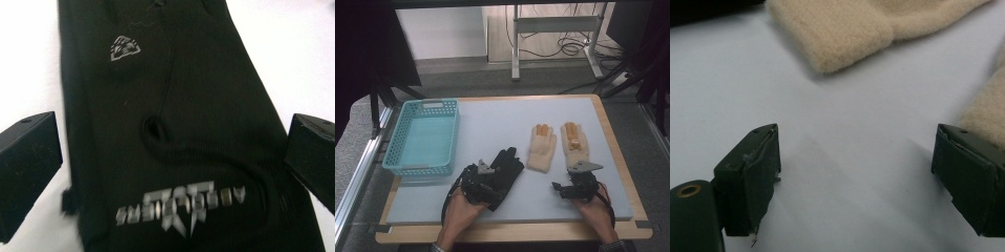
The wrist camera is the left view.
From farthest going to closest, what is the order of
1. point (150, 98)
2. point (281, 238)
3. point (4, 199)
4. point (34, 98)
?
point (34, 98) > point (150, 98) > point (281, 238) > point (4, 199)

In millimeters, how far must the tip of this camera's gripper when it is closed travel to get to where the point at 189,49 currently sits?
38

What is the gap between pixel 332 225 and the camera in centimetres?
9.8

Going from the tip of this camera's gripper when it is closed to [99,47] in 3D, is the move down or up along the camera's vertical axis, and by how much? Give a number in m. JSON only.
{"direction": "up", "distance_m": 0.036}

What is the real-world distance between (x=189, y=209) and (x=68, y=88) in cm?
7.6

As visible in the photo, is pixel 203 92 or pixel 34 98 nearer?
pixel 203 92

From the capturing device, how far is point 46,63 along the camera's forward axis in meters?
0.140

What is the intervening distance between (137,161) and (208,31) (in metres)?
0.086

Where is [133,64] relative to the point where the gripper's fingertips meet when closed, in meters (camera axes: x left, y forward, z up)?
(0.017, 0.002, 0.025)

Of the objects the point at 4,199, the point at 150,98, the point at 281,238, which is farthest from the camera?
the point at 150,98

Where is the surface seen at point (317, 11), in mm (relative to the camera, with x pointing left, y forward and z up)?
(-112, 174, 85)

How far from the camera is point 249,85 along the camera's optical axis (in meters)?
0.105

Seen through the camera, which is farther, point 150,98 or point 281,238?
point 150,98

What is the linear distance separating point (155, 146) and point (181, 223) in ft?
0.095

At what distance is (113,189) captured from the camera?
82 millimetres

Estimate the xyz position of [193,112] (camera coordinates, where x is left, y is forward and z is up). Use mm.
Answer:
(-10, 94, 5)

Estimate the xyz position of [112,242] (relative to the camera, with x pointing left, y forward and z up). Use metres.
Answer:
(0.019, 0.076, -0.039)

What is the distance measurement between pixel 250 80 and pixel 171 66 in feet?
0.125

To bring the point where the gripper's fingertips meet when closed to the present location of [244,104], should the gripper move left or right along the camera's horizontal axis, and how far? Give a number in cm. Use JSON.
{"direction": "right", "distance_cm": 3.2}

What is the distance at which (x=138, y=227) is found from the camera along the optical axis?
77 millimetres

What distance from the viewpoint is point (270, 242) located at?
0.249 feet

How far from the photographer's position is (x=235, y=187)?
0.082 m

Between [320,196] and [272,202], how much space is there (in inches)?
0.72

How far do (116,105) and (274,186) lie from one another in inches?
2.67

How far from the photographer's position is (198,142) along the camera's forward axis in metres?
0.088

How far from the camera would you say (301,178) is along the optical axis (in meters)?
0.070
